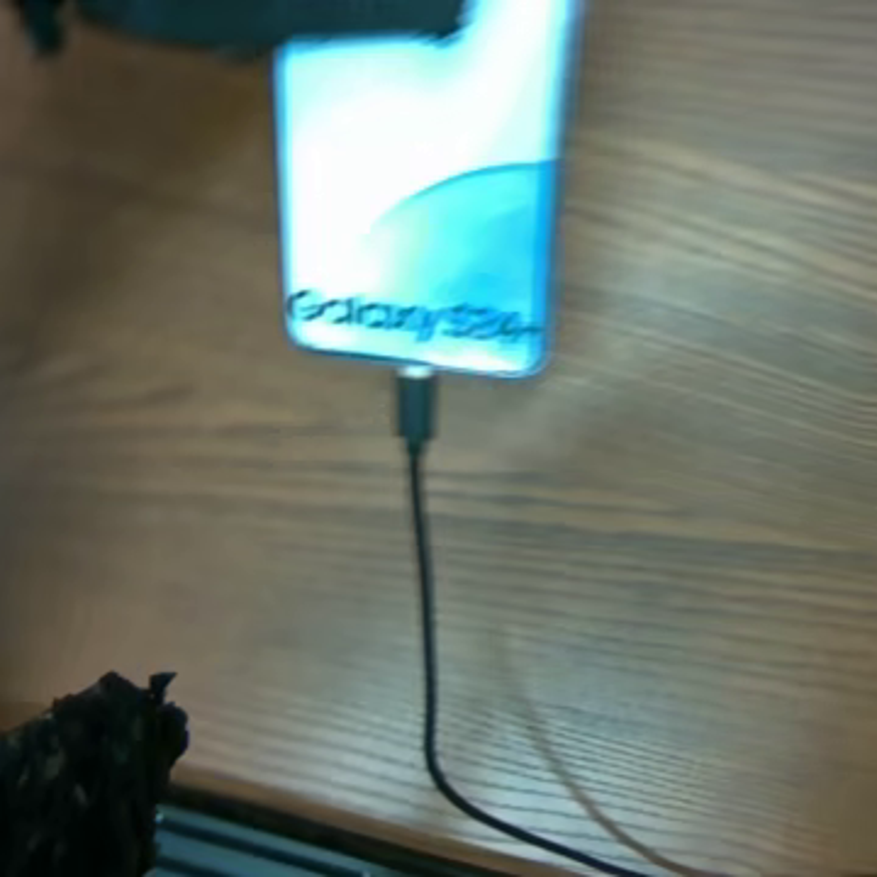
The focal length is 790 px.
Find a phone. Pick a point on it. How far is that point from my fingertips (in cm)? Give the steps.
Where the fingertips would meet: at (555, 725), depth: about 9.5 cm
Phone: at (422, 120), depth: about 19.7 cm
Ahead = object depth - fingertip depth = 19.7 - 9.5 = 10.2 cm
Right of the fingertips: about -3.3 cm
Down from the fingertips: about -11.3 cm
Total distance = sqrt(ahead^2 + right^2 + down^2) = sqrt(10.2^2 + (-3.3)^2 + (-11.3)^2) = 15.6 cm
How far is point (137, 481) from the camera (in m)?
0.396
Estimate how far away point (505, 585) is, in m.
0.387
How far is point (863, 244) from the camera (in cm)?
36.0
